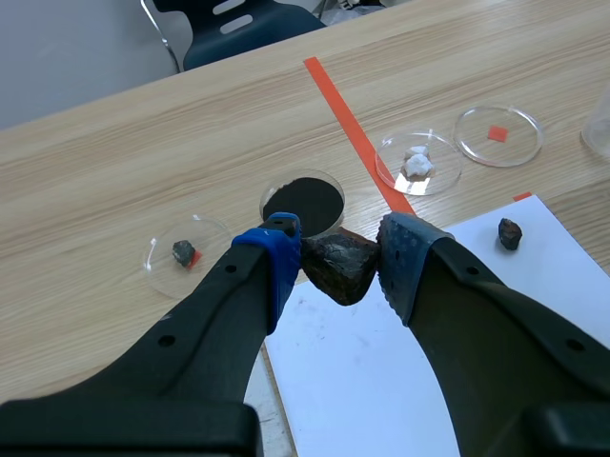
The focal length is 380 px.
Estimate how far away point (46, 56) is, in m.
1.14
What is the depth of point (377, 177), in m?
0.40
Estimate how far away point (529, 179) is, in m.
0.38
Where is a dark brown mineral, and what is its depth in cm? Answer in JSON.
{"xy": [340, 271], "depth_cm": 13.9}
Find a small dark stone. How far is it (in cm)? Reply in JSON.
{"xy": [183, 251], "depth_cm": 35.6}
